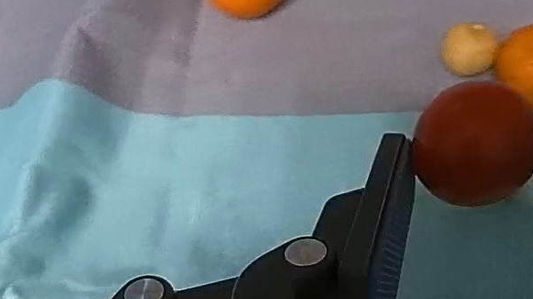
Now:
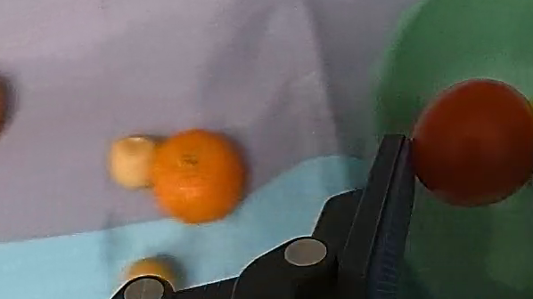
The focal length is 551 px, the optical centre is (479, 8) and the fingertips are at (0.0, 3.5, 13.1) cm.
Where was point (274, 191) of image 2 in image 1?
out of view
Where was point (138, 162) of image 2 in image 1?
[481, 48]
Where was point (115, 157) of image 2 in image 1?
[455, 40]
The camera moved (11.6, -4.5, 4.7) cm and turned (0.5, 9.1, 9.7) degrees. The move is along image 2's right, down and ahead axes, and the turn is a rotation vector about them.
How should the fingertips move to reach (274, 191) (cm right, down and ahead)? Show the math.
Match in image 1: out of view, so can't triangulate
Depth ≈ 21.4 cm
Right of the camera ≈ -8.8 cm
Down from the camera ≈ 7.8 cm
Offset = (right, down, depth) − fingertips = (-8.8, 7.8, 21.4) − (0.0, 3.5, 13.1) = (-8.8, 4.3, 8.3) cm
If I closed now, would that point be between the fingertips? no
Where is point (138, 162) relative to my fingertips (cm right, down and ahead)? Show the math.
Match in image 1: (481, 48)
Lens distortion: too large to triangulate
Depth ≈ 20.3 cm
Right of the camera ≈ -15.1 cm
Down from the camera ≈ 6.8 cm
Offset = (right, down, depth) − fingertips = (-15.1, 6.8, 20.3) − (0.0, 3.5, 13.1) = (-15.1, 3.3, 7.2) cm
If I closed now, would that point be between the fingertips? no
